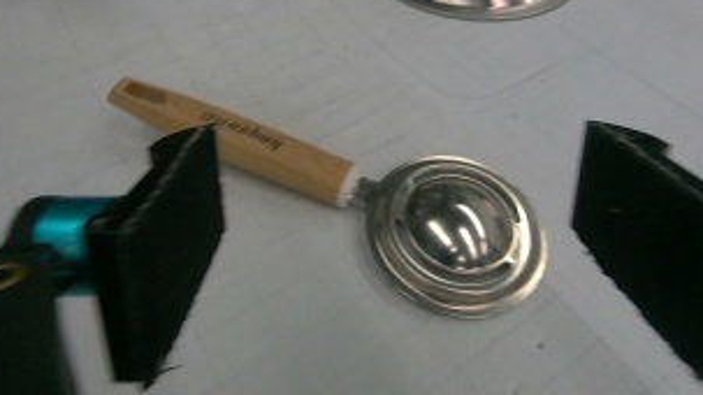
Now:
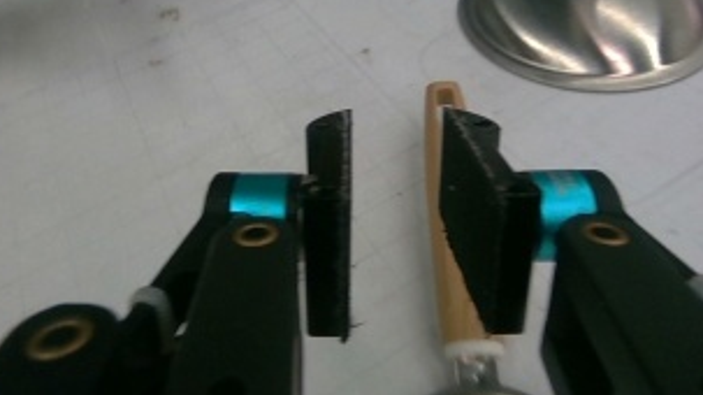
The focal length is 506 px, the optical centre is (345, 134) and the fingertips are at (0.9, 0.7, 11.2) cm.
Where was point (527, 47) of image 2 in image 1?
out of view
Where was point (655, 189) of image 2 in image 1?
[506, 87]
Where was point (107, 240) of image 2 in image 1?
[33, 116]
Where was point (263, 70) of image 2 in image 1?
out of view
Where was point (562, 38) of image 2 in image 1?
out of view
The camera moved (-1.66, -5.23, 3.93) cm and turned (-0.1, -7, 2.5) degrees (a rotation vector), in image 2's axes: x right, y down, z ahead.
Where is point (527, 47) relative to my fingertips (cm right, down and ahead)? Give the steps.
Match in image 1: out of view, so can't triangulate
Estimated depth ≈ 27.5 cm
Right of the camera = (x - centre x) * depth / focal length = (527 - 345) * 27.5 / 506 = 9.9 cm
Down from the camera = (y - centre y) * depth / focal length = (47 - 134) * 27.5 / 506 = -4.7 cm
From the fingertips = (right, down, depth) - fingertips = (9.9, -4.7, 27.5) - (0.9, 0.7, 11.2) = (9.0, -5.4, 16.3) cm
Would closing now pinch that exact spot? no
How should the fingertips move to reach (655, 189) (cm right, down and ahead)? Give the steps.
Match in image 1: (506, 87)
Lens distortion: small
Without the rotation = (506, 87) rotated by (0.1, 7, -2.5) degrees = (575, 75)
Disparity in y = 75 - 189 = -114 px
Pixels from centre = 75 - 134 = -59 px
Depth = (focal length * move down - pixels from centre * move ahead) / disparity = (506 * (-5.23) - (-59) * 3.93) / (-114) = (-2646.38 - (-231.87)) / (-114) = -2414.51 / (-114) = 21.2 cm
Right of the camera = (x - centre x) * depth / focal length = (655 - 345) * 21.2 / 506 = 13.0 cm
Down from the camera = (y - centre y) * depth / focal length = (189 - 134) * 21.2 / 506 = 2.3 cm
From the fingertips = (right, down, depth) - fingertips = (13.0, 2.3, 21.2) - (0.9, 0.7, 11.2) = (12.1, 1.6, 10.0) cm
Would closing now pinch that exact spot? no
